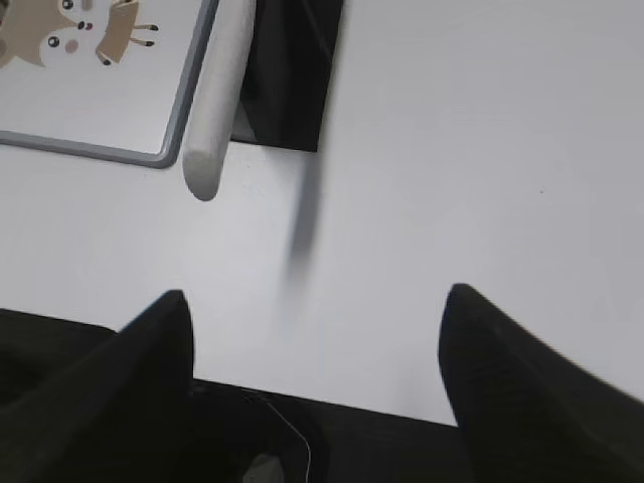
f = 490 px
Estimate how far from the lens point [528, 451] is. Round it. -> About 8 centimeters.
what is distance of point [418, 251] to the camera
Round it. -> About 38 centimeters.
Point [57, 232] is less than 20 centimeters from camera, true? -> No.
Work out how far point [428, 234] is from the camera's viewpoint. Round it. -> About 38 centimeters.
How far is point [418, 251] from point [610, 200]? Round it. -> About 15 centimeters.
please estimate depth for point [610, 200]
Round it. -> About 38 centimeters.
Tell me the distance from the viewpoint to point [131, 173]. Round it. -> About 40 centimeters.
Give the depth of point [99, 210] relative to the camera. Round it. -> About 40 centimeters.
